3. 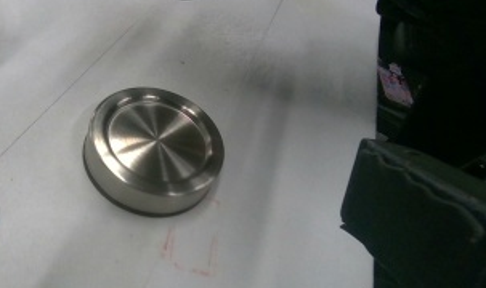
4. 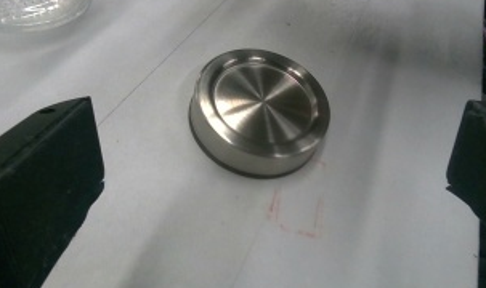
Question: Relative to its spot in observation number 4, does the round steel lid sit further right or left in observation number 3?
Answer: left

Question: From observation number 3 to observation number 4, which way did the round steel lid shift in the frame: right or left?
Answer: right

